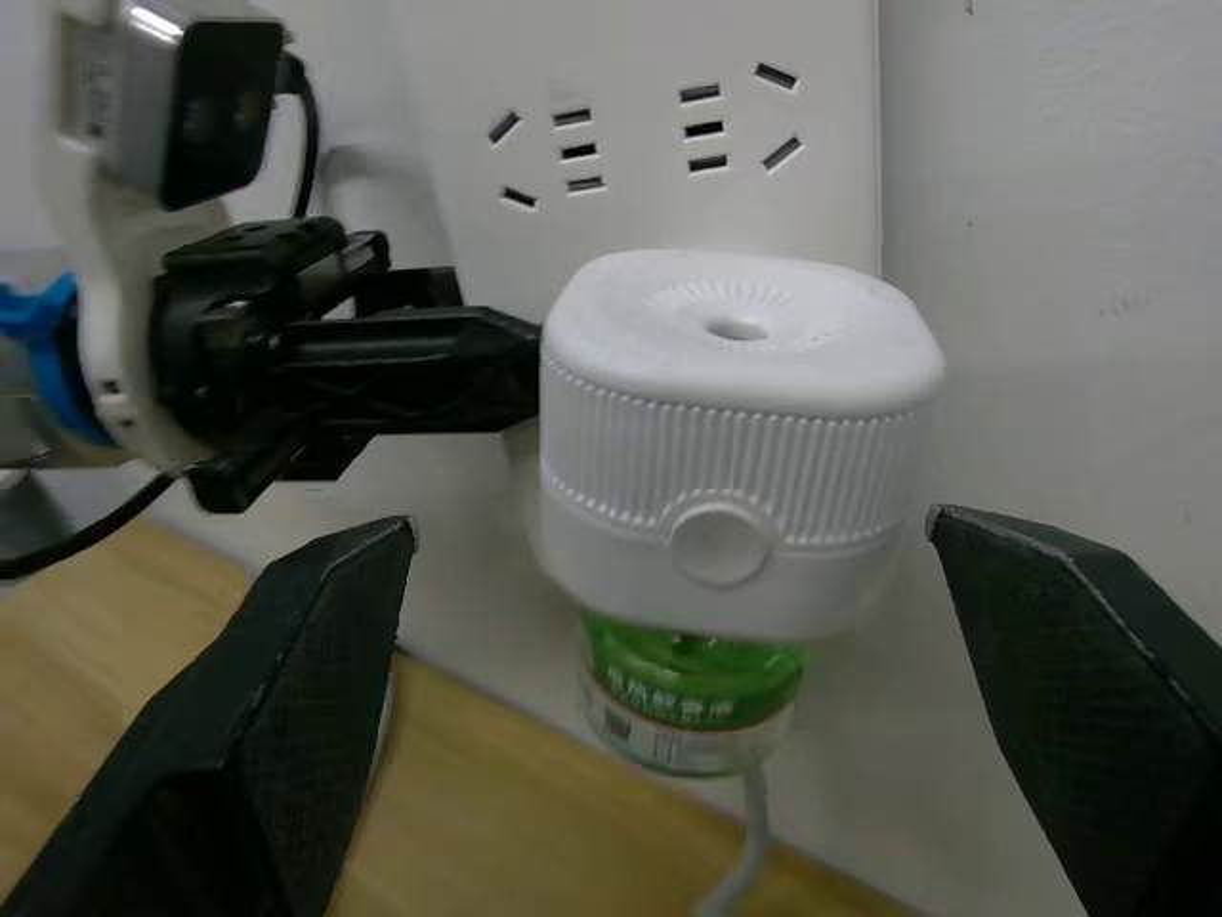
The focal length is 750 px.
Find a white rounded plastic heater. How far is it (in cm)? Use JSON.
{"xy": [736, 409], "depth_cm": 9.3}
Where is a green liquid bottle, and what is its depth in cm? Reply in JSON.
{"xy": [684, 705], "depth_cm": 14.7}
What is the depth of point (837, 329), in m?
0.11
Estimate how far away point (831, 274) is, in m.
0.13
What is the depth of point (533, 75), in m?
0.14
